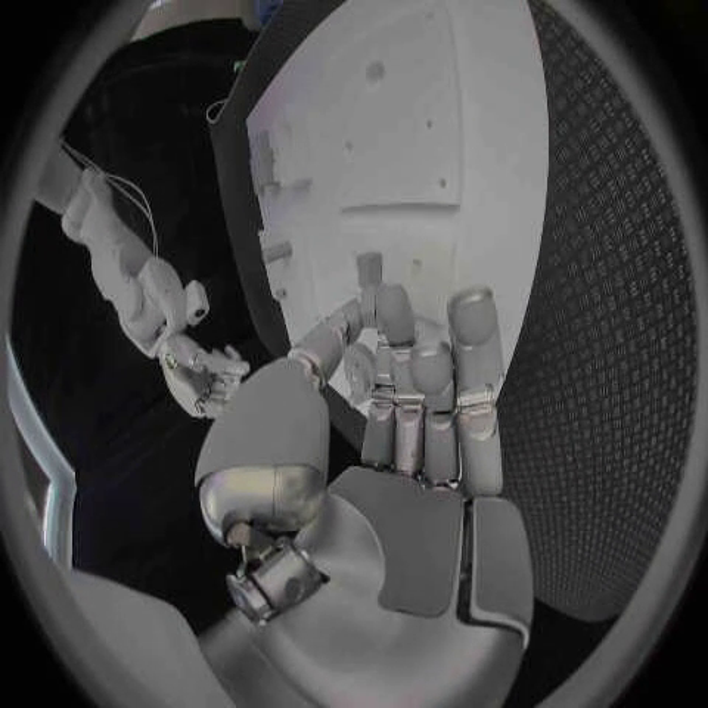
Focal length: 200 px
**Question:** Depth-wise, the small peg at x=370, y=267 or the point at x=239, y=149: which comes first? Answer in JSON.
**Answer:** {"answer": "small peg at x=370, y=267"}

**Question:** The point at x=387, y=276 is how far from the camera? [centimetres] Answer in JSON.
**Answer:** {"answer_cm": 16.4}

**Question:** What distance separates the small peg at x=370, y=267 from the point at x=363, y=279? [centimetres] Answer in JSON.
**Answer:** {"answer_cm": 0.9}

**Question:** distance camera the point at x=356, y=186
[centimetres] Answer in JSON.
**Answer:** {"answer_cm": 14.4}

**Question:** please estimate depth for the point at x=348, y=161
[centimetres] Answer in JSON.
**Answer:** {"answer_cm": 13.7}

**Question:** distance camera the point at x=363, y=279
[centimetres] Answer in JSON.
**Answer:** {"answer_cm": 15.4}

